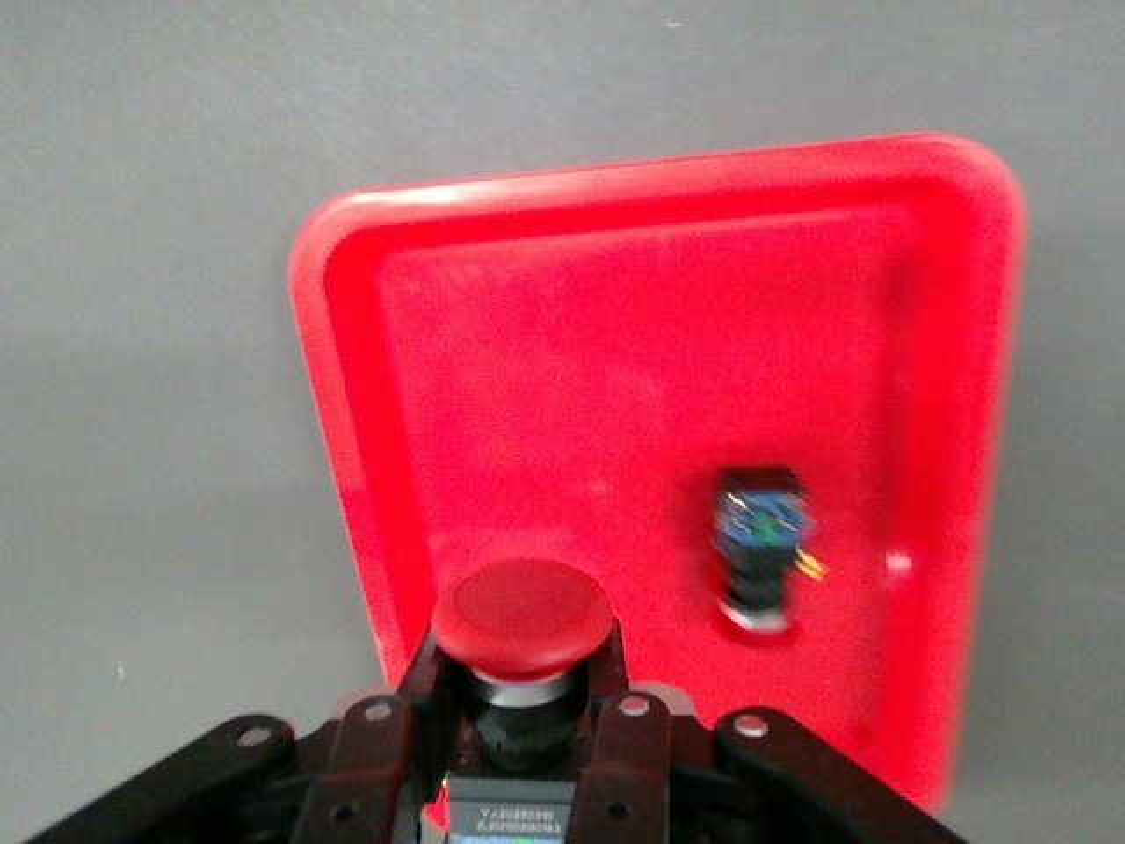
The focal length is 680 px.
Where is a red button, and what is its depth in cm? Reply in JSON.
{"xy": [521, 619], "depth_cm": 14.6}
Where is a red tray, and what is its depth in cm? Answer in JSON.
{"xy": [545, 352], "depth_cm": 28.8}
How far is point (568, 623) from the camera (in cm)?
14.5
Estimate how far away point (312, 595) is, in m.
0.343
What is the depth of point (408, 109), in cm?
25.7
